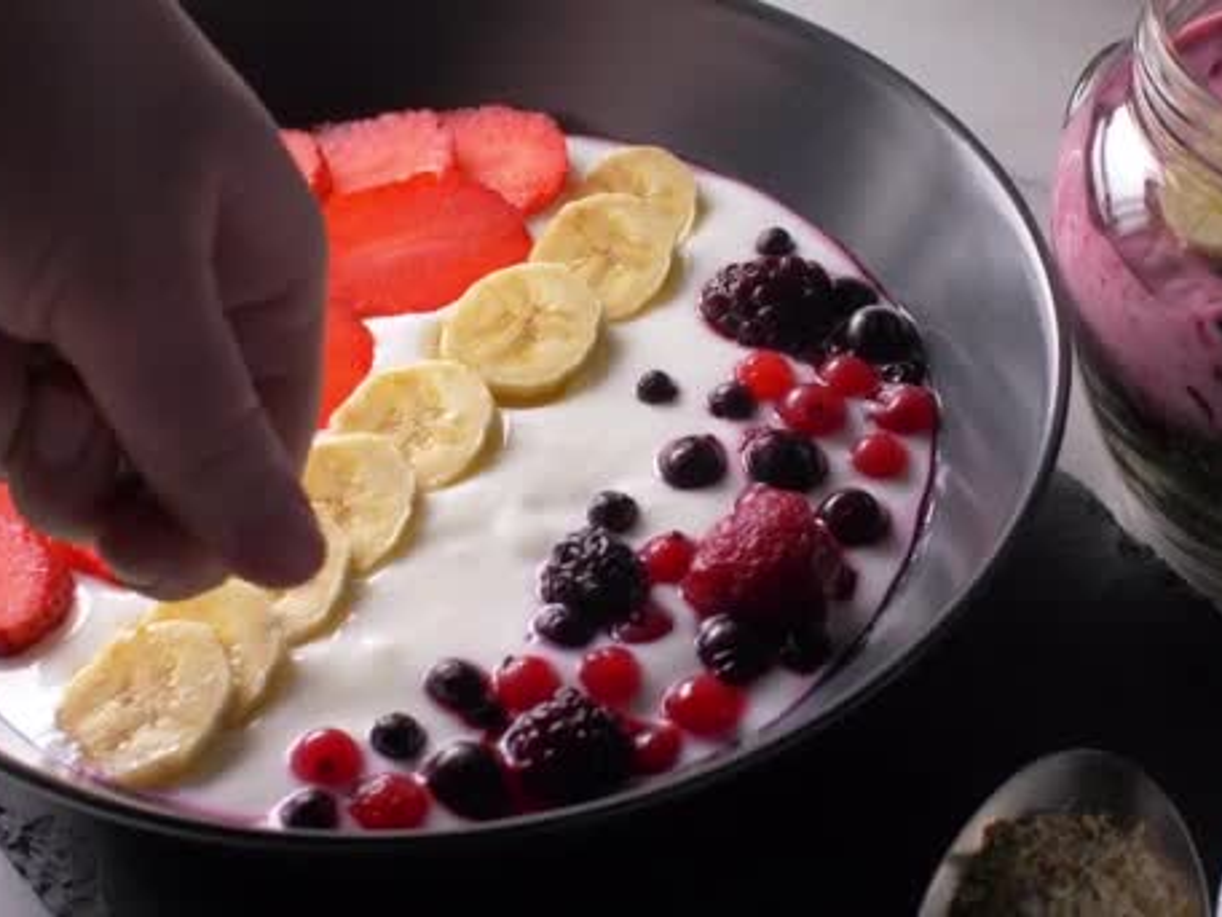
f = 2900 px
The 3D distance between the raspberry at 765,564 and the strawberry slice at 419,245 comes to 10.8 cm.
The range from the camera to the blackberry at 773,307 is 49.0 cm.
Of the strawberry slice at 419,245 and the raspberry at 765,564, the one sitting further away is the strawberry slice.
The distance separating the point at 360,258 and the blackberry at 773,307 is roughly 7.3 cm.
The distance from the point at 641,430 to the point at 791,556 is 5.3 cm.
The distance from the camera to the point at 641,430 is 47.7 cm.
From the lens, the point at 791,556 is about 43.3 cm away.
